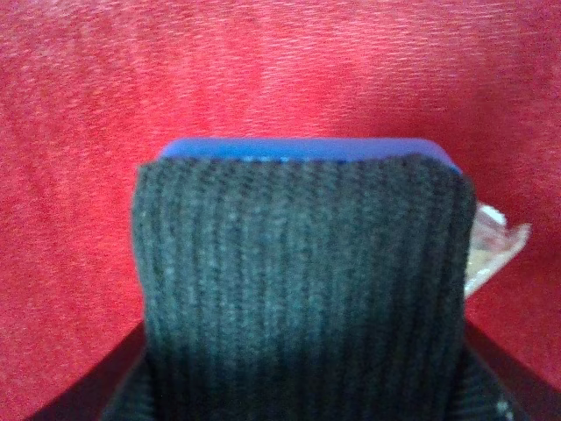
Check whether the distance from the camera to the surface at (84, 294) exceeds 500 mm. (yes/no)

no

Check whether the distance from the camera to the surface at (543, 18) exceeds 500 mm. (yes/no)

no

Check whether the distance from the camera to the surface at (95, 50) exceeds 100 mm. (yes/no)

yes

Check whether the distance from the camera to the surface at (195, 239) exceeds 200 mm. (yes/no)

no

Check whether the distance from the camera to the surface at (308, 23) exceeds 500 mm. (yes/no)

no

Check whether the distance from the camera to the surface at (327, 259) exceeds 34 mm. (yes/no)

yes

